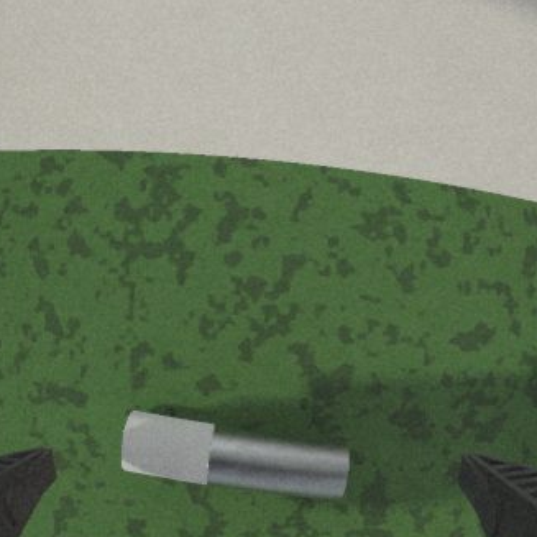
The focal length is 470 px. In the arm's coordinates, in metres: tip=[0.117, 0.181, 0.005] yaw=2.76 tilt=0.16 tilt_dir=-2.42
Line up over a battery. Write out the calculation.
Battery: at (235, 457)
Going straight down, the gripper lands at: (250, 443)
Gap right in the image ≈ -0.004 m
Gap up in the image ≈ -0.004 m
Image right, in the arm's axes = (cos(yaw), sin(yaw)) = (cos(2.76), sin(2.76)) = (-0.928, 0.372)
Image up, in the arm's axes = (-sin(yaw), cos(yaw)) = (-0.372, -0.928)
Move = gap right × image right + gap up × image up = -0.004 × (-0.928, 0.372) + (-0.004) × (-0.372, -0.928) = (0.005, 0.002) m
New position = tip + move = (0.117, 0.181) + (0.005, 0.002) = (0.122, 0.183) m
Length of the move = √(0.005² + 0.002²) = 0.005 m
Lined up to begin with (within 0.02 m)? 0.005 < 0.02, so yes
